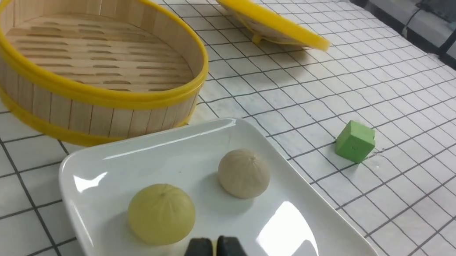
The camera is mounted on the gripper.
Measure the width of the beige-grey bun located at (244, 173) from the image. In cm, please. 5.1 cm
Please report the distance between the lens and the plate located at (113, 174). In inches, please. 14.2 in
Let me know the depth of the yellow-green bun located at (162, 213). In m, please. 0.303 m
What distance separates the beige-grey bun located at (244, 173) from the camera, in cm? 36.9 cm
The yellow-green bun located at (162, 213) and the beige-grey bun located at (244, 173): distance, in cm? 10.1 cm
